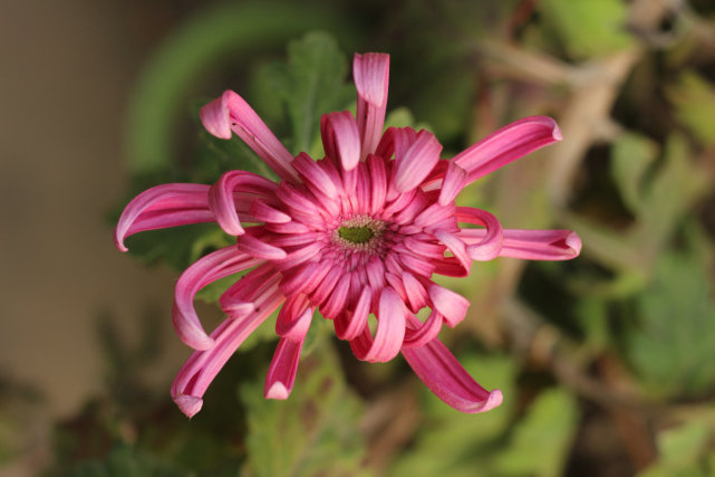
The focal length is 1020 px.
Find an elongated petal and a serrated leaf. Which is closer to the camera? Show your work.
Elongated petal: at (219, 354), depth: about 17.0 cm
Serrated leaf: at (311, 85), depth: about 20.8 cm
Comparison: 17.0 < 20.8
Closer: elongated petal
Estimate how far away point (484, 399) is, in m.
0.166
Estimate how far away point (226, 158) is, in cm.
19.6
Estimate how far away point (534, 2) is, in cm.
26.9
